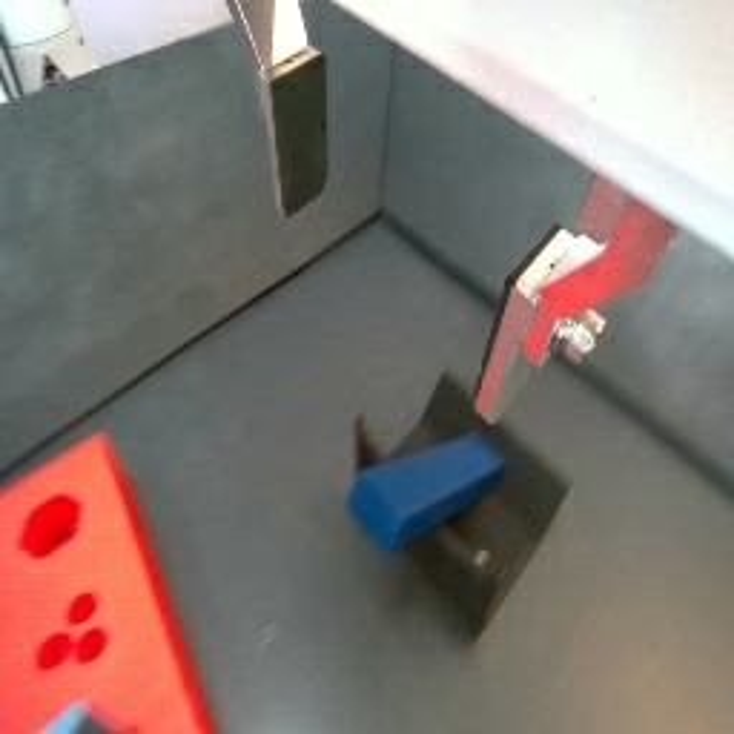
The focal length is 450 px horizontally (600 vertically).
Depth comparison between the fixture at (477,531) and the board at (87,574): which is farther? The fixture, it's more distant.
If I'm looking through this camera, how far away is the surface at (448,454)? 12.4 inches.
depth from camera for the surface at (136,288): Roughly 16.7 inches from the viewpoint.
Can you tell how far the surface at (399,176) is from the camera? 21.8 inches from the camera.
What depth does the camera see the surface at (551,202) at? Approximately 17.8 inches.
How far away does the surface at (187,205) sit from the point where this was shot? About 17.7 inches.
